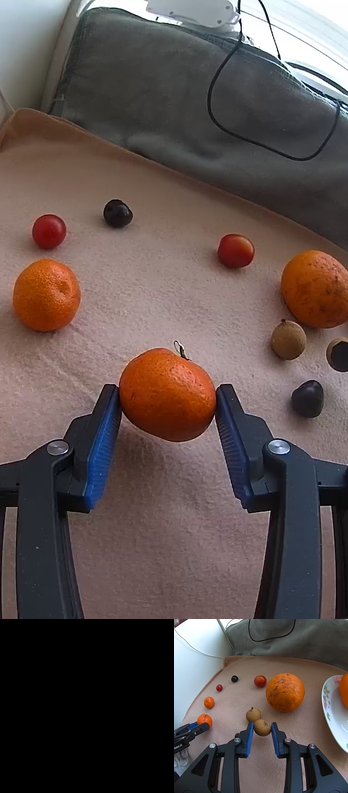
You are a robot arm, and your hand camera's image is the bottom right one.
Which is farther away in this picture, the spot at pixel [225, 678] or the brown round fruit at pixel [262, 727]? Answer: the spot at pixel [225, 678]
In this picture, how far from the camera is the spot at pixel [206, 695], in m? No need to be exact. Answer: 0.29 m
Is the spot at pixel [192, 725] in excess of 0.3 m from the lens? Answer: no
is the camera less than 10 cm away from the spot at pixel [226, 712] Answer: no
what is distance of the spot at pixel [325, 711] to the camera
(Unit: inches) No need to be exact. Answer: 4 in
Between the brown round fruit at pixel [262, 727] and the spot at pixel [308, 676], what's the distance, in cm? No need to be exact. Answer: 18 cm
